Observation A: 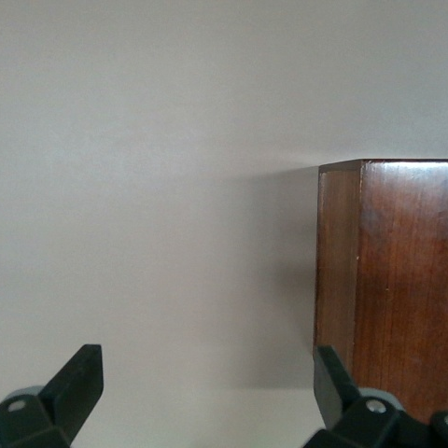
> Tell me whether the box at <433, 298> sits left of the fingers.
No
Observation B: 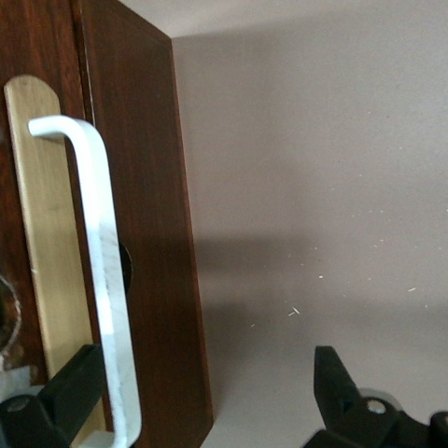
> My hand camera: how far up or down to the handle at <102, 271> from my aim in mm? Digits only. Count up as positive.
44
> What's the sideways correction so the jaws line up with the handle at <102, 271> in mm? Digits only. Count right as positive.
-46
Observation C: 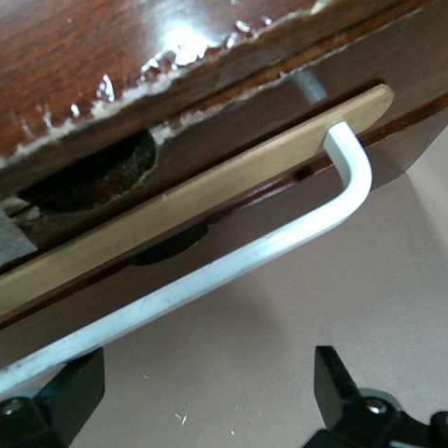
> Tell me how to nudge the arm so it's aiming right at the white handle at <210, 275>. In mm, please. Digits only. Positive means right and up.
4, 51
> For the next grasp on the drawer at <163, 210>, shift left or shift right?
left
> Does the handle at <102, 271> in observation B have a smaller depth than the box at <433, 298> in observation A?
Yes
